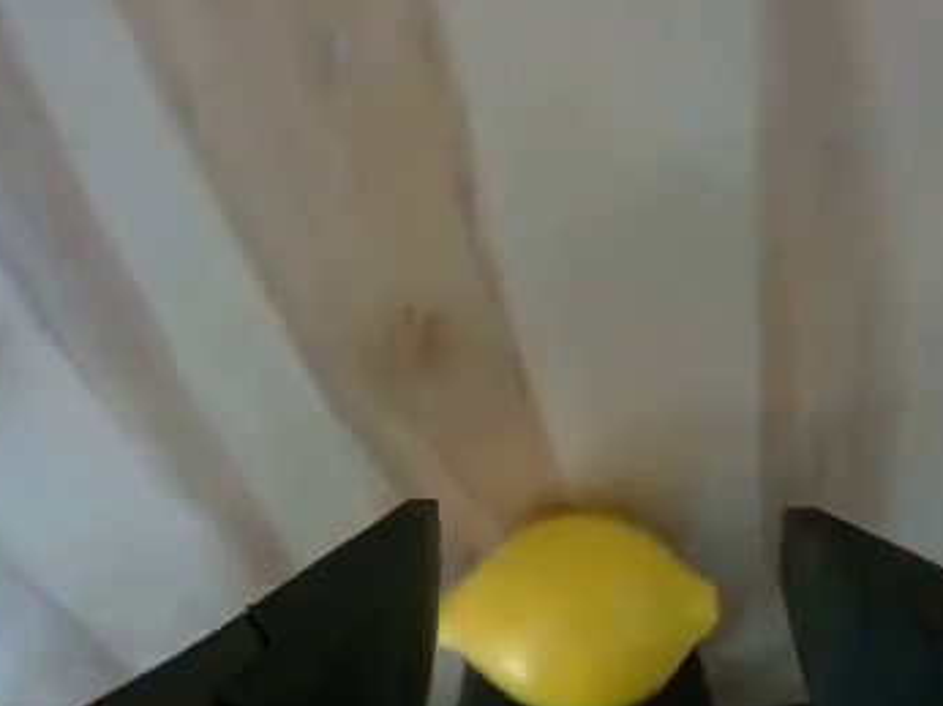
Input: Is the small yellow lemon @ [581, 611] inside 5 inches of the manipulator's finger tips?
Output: Yes
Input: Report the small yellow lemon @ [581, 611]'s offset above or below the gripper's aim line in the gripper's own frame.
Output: Down: 2.0 inches
